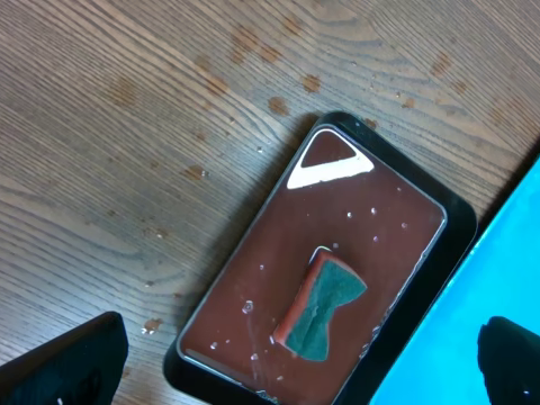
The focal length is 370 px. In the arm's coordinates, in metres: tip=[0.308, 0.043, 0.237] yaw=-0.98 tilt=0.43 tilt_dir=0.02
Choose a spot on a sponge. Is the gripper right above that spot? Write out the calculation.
Sponge: pixel (333, 286)
Going straight down, the gripper lands at: (237, 213)
Error right in the image ≈ 0.089 m
Error up in the image ≈ -0.069 m
Image right, in the arm's axes = (cos(yaw), sin(yaw)) = (cos(-0.98), sin(-0.98)) = (0.557, -0.830)
Image up, in the arm's axes = (-sin(yaw), cos(yaw)) = (0.830, 0.557)
Move = error right × image right + error up × image up = 0.089 × (0.557, -0.830) + (-0.069) × (0.830, 0.557) = (-0.008, -0.112) m
Target = tip + move = (0.308, 0.043) + (-0.008, -0.112) = (0.300, -0.069) m
Distance to move = √((-0.008)² + (-0.112)²) = 0.112 m
Lined up (within 0.02 m)? 0.112 ≥ 0.02, so no
